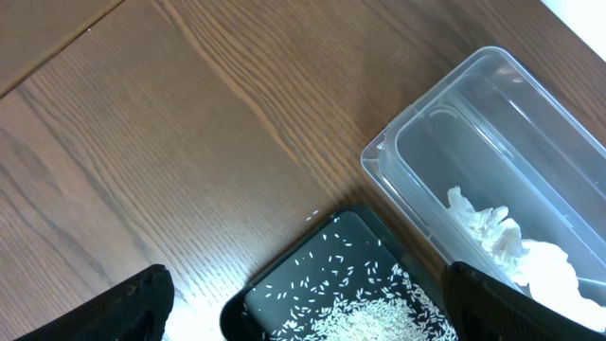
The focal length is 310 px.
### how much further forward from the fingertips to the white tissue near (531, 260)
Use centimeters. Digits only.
15.9

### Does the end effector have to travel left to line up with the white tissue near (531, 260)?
no

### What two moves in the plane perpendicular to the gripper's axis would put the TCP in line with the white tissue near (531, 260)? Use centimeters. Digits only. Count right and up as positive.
22.2, -13.6

